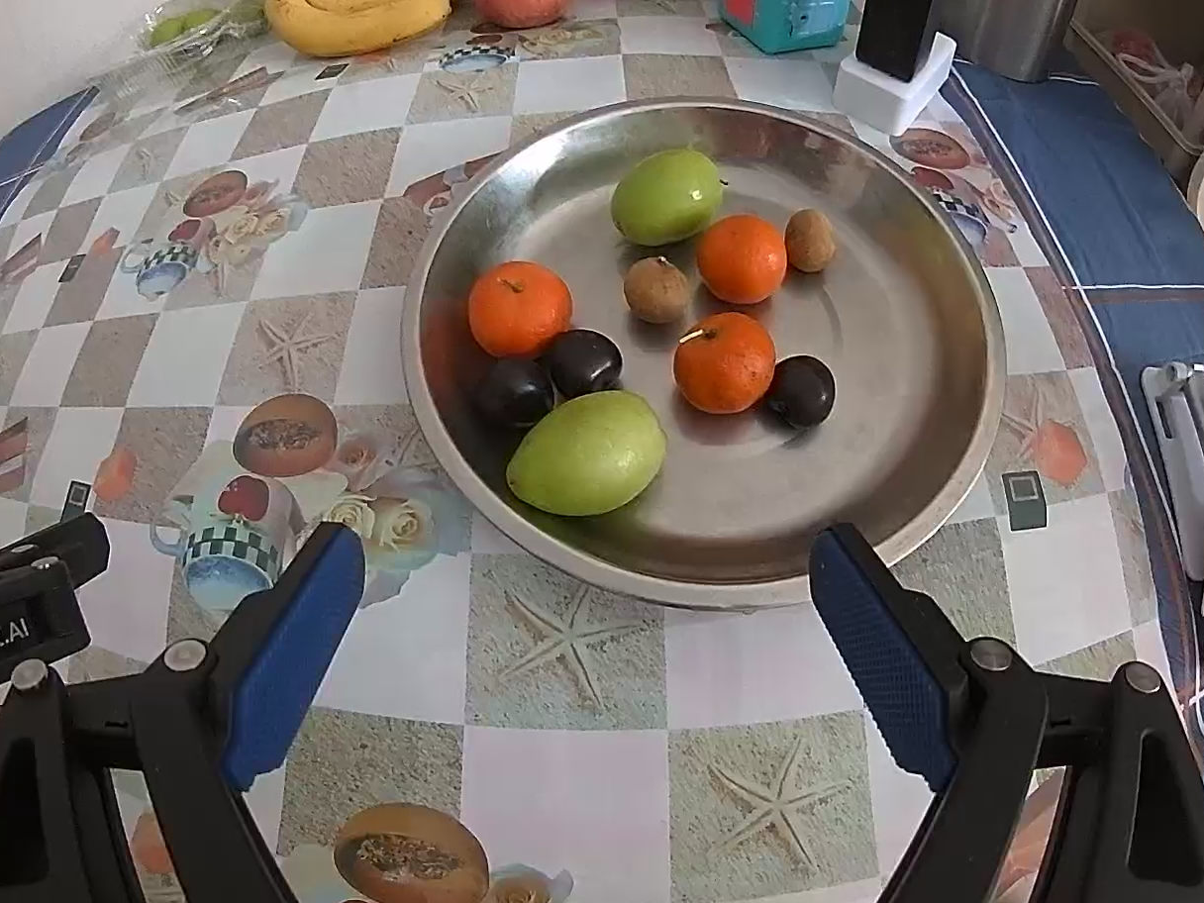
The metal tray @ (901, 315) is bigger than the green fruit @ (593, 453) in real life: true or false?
True.
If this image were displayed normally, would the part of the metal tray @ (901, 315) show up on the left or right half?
Right.
